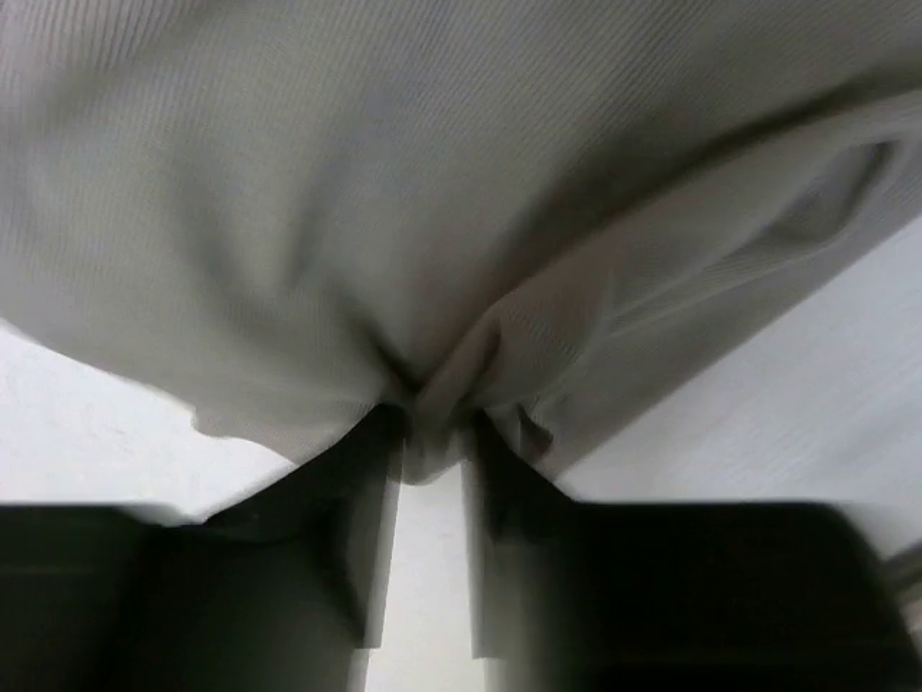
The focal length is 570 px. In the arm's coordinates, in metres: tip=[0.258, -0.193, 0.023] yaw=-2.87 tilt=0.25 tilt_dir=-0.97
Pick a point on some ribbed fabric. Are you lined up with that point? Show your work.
Ribbed fabric: pixel (285, 212)
Where the gripper would land: (429, 415)
Error right in the image ≈ -0.031 m
Error up in the image ≈ 0.053 m
Image right, in the arm's axes = (cos(yaw), sin(yaw)) = (cos(-2.87), sin(-2.87)) = (-0.963, -0.268)
Image up, in the arm's axes = (-sin(yaw), cos(yaw)) = (0.268, -0.963)
Move = error right * image right + error up * image up = -0.031 * (-0.963, -0.268) + 0.053 * (0.268, -0.963) = (0.044, -0.043) m
Target = tip + move = (0.258, -0.193) + (0.044, -0.043) = (0.302, -0.236) m
Distance to move = sqrt(0.044^2 + (-0.043)^2) = 0.062 m
Lined up (within 0.02 m)? 0.062 >= 0.02, so no
